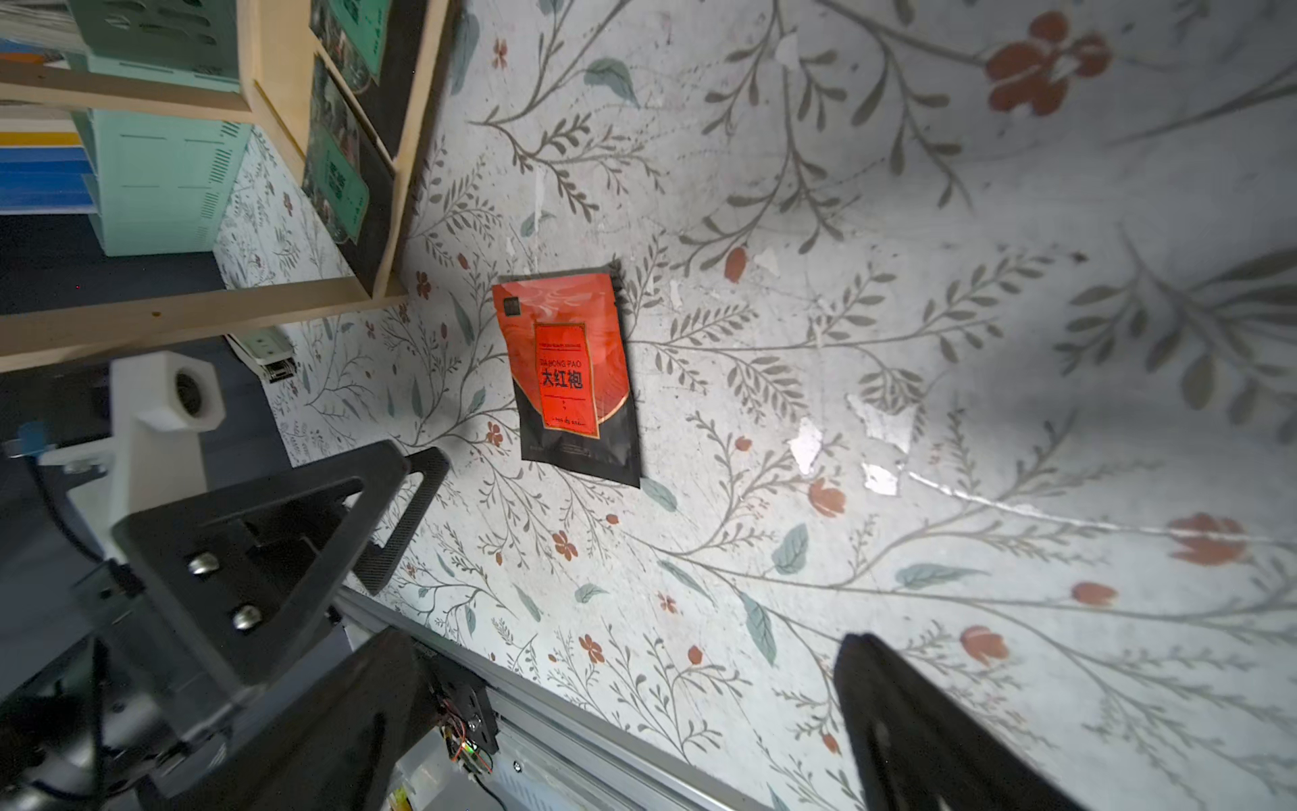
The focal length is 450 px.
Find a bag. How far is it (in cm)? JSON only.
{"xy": [561, 325], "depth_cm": 20.7}
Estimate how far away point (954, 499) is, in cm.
13.3
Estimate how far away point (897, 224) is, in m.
0.12
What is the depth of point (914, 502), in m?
0.14
